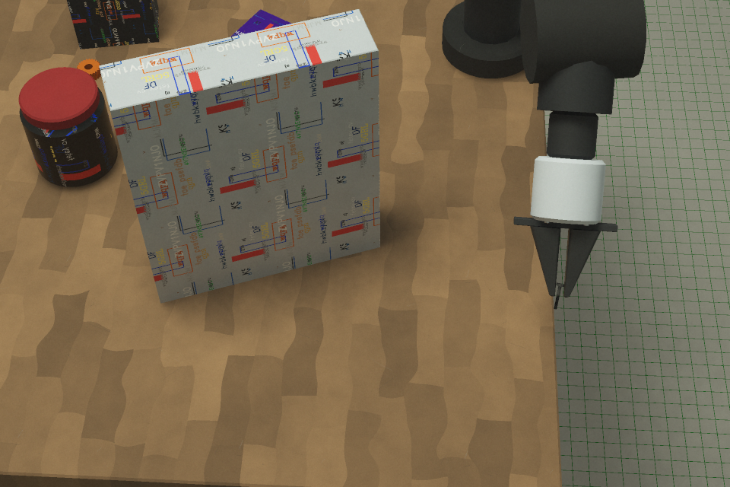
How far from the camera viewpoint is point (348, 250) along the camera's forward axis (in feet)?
3.90

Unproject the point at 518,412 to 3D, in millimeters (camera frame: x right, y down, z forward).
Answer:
(141, 156, 1080)

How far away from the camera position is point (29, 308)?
116.1 cm

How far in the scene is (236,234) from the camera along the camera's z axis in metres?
1.12

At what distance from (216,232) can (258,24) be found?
0.37 meters

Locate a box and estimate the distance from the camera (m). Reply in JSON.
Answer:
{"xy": [252, 151], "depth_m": 1.038}

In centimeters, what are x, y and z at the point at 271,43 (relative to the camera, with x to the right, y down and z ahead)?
(-8.0, -17.0, 99.7)

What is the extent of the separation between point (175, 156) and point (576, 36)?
1.168 ft

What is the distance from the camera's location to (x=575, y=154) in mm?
1014

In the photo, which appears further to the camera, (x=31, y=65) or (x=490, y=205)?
(x=31, y=65)

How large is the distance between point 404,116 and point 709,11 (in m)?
1.60

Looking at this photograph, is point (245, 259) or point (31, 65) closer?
point (245, 259)

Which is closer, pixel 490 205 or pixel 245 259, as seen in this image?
pixel 245 259

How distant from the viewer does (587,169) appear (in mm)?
1008

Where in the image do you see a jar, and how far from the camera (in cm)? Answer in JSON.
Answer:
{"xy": [68, 126], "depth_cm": 118.9}

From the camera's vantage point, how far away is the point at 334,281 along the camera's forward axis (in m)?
1.18

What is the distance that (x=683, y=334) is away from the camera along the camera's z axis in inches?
84.16

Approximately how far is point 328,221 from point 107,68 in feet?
0.90

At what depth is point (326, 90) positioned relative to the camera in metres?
1.01
